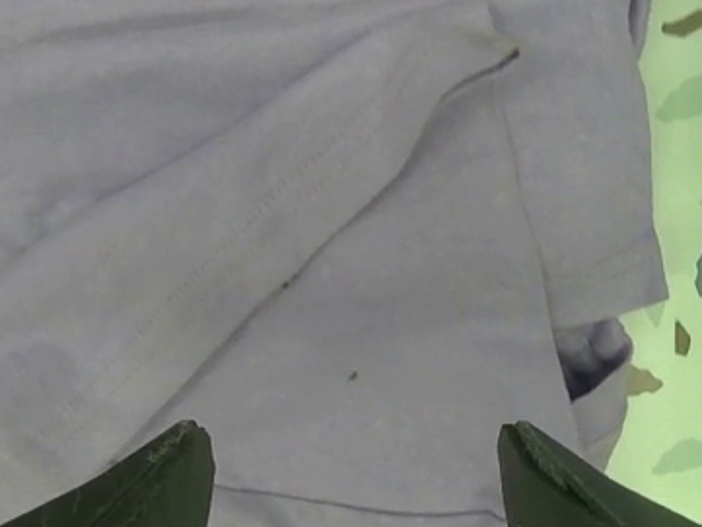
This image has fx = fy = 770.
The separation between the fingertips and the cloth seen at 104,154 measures 13.1 cm.
